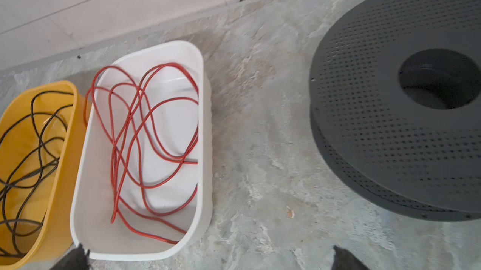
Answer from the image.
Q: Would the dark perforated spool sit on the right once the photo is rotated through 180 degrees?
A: No.
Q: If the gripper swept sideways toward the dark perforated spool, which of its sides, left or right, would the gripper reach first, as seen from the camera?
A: Left.
